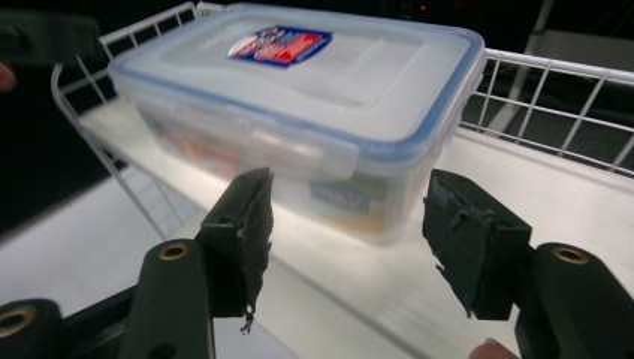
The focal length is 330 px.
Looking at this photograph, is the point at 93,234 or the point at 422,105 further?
the point at 93,234

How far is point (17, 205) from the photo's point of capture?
1.671 feet

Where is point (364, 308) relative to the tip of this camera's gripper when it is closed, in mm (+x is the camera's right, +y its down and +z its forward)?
(13, 49, 33)

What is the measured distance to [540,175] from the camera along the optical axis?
204mm

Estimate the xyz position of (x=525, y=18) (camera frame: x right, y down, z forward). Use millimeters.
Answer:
(853, -658, 1308)

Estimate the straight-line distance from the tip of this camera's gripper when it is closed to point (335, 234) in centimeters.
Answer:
7.0

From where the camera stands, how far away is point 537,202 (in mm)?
191

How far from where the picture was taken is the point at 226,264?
7.4 cm

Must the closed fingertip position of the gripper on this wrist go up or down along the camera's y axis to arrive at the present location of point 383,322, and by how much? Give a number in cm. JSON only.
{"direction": "down", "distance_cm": 5.3}

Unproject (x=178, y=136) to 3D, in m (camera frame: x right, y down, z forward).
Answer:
(-0.089, -0.028, 0.211)

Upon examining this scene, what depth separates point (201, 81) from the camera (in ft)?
0.595

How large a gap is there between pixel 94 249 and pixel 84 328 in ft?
1.519

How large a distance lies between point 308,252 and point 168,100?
11.3 centimetres

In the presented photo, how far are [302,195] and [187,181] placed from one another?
97 millimetres

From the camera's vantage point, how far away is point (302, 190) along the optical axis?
170 mm

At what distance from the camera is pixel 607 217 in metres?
0.180

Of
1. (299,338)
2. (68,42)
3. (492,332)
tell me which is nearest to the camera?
(492,332)

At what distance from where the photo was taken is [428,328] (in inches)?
5.37

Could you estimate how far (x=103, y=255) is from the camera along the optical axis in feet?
1.411

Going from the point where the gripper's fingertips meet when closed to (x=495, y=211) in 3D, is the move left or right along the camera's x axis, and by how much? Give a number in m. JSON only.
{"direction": "right", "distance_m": 0.032}

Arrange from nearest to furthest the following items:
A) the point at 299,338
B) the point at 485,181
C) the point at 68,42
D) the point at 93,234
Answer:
the point at 68,42, the point at 485,181, the point at 299,338, the point at 93,234

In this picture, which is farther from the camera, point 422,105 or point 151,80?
point 151,80

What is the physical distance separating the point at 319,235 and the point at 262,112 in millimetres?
72

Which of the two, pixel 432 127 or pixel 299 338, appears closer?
pixel 432 127

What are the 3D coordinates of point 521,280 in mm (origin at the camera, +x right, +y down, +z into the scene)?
(44, 21, 69)

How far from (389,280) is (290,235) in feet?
0.189
